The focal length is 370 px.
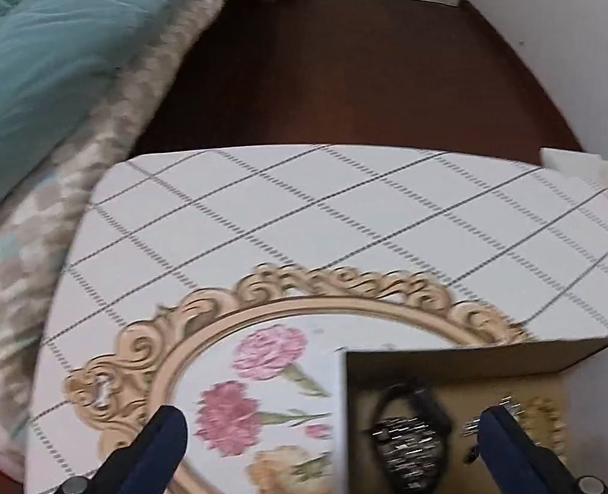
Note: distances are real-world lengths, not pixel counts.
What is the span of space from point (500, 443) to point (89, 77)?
19.00 inches

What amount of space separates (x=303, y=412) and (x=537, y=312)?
192 mm

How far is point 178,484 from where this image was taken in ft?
0.614

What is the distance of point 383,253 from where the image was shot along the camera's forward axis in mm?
272

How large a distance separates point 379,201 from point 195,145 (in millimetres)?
854

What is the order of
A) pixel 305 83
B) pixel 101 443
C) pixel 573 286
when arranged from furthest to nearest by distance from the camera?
pixel 305 83
pixel 573 286
pixel 101 443

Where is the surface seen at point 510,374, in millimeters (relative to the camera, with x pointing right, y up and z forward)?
(137, -81, 205)

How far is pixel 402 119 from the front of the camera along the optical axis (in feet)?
3.476

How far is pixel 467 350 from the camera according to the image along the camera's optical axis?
16.2 cm

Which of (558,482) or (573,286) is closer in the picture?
(558,482)

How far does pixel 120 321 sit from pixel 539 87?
1487mm

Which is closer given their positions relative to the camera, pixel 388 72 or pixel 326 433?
pixel 326 433

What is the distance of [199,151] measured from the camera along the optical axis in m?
0.346

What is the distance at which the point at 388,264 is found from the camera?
0.876 feet

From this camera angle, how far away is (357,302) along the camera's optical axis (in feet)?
0.825

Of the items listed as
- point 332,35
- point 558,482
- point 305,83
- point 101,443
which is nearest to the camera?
point 558,482

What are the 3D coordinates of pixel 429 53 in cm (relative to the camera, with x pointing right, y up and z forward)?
(49.5, 82.4, 131.8)

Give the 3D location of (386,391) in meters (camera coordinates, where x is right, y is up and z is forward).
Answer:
(0.047, -0.083, 0.197)

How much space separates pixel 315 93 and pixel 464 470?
3.783 ft

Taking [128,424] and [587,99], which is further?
[587,99]

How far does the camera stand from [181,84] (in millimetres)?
1213

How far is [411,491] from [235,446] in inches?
4.36

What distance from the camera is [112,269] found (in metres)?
0.276
